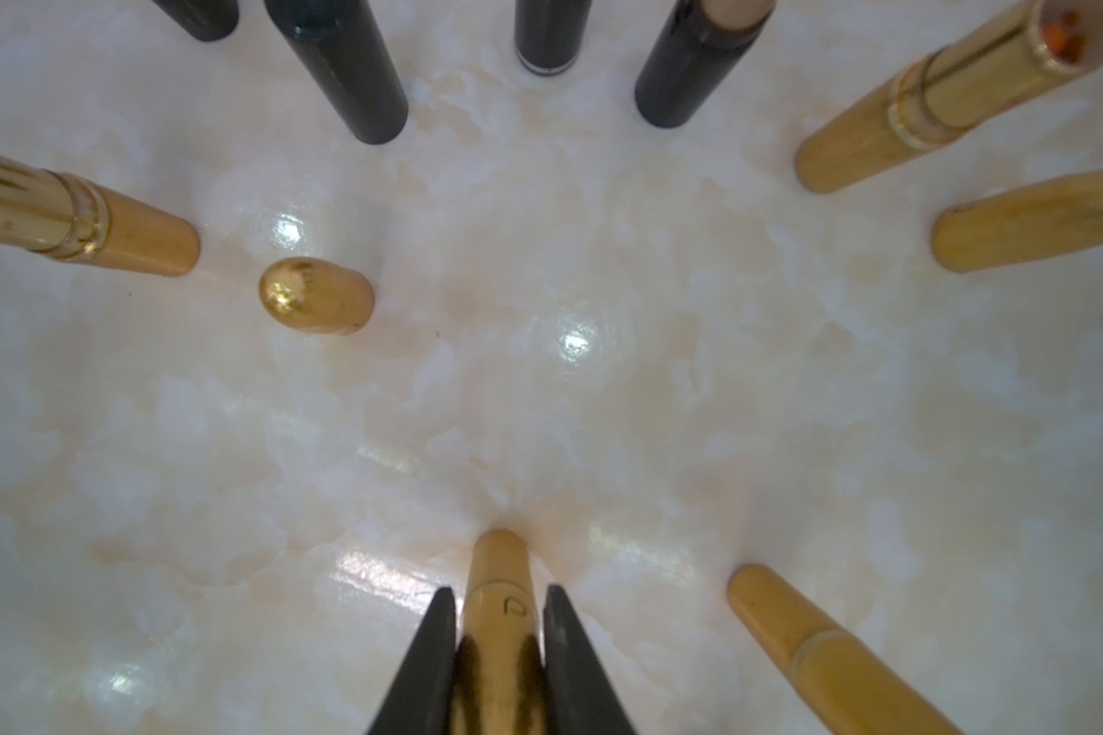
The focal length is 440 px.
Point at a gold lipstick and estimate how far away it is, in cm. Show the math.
Position in the image: (987, 80)
Opposite edges: (940, 50), (978, 124)
Span in pixels = √((978 - 940)² + (124 - 50)²) = 83 px
True span ≈ 1.6 cm
Distance = focal length × true span / span in pixels = 440 × 1.6 / 83 = 8.5 cm
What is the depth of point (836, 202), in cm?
13.4
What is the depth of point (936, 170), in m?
0.13
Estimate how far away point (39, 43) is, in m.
0.13
